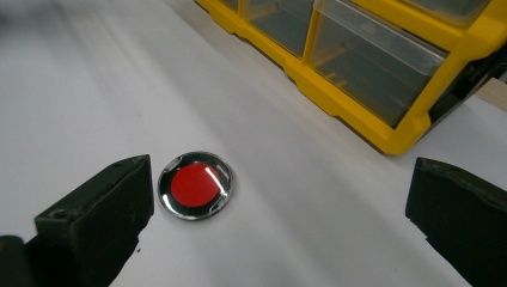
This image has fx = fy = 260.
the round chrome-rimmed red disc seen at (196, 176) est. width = 0.06 m
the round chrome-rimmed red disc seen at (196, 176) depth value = 0.22 m
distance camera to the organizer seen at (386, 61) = 0.21 m
